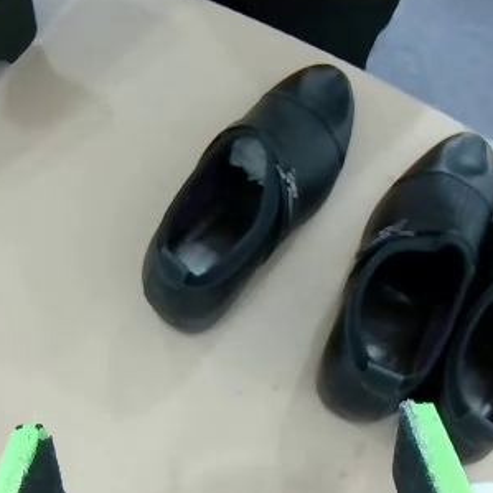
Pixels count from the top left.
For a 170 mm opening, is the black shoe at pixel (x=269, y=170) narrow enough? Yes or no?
yes
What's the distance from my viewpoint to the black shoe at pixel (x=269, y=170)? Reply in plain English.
From the viewpoint of this photo, the black shoe at pixel (x=269, y=170) is 405 mm away.
